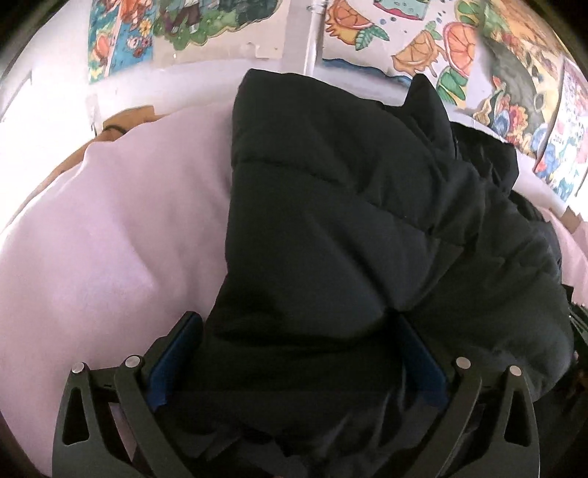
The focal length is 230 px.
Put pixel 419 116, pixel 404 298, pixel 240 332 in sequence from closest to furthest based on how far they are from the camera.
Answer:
pixel 240 332, pixel 404 298, pixel 419 116

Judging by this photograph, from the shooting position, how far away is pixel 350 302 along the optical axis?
0.10 m

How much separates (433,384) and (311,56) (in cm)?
39.6

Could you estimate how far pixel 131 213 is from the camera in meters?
0.11

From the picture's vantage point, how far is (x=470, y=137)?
0.22m

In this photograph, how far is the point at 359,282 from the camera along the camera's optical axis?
0.10m

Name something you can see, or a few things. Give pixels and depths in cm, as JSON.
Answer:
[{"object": "puffy black jacket", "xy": [349, 228], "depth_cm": 10.1}]

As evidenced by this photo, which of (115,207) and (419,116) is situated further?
(419,116)

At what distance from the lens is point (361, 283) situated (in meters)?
0.10

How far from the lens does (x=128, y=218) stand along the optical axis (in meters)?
0.10

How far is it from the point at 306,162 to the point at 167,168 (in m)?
0.10

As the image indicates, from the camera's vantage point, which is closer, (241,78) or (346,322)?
(346,322)

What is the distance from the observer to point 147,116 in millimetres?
291

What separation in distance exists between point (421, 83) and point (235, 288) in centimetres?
28.9

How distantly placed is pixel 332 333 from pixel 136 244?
108mm

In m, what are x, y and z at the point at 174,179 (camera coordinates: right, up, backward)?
(-0.076, 0.043, -0.123)

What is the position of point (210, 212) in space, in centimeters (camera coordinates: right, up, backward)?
(-4.8, 2.0, -11.9)

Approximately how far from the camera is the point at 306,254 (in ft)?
0.31
